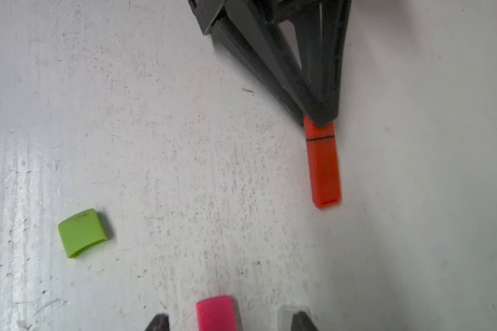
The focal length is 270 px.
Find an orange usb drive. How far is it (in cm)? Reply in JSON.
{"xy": [323, 167], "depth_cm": 16.6}
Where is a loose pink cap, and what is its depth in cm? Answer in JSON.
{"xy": [217, 318], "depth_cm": 13.3}
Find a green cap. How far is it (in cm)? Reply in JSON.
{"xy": [83, 232], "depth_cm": 13.4}
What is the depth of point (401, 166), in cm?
19.4
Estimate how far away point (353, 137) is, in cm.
19.3
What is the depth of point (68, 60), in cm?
17.0
